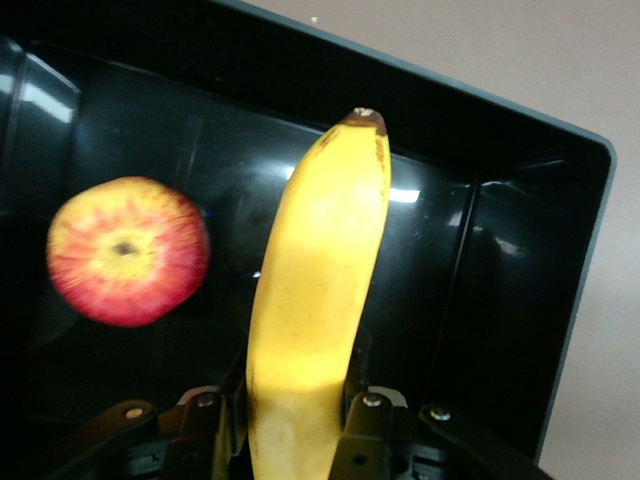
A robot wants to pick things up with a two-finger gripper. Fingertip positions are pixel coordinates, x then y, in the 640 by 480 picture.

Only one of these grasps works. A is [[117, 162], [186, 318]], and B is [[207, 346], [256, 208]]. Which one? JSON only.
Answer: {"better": "A", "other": "misses"}

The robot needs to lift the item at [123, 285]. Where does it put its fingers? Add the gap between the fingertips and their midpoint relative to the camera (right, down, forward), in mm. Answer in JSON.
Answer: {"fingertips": [[94, 168], [185, 318]], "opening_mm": 90, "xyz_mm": [-95, 1, 202]}

